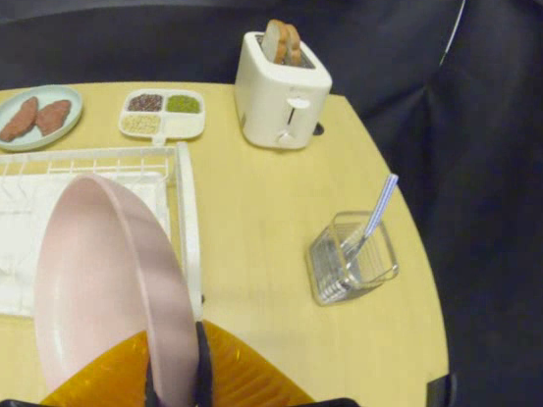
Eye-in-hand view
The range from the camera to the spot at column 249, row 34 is 0.542 metres.
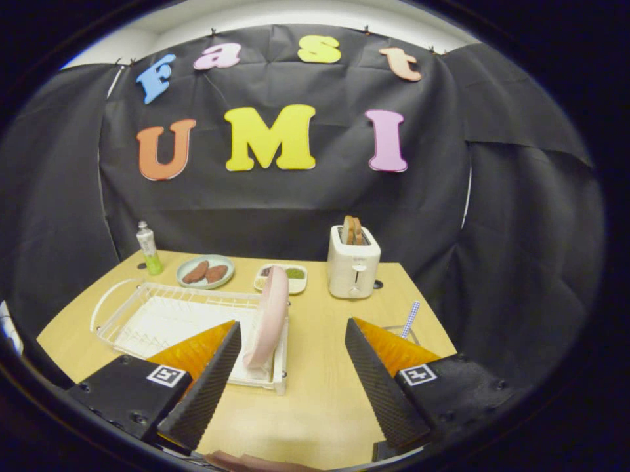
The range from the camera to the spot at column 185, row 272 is 0.613 metres.
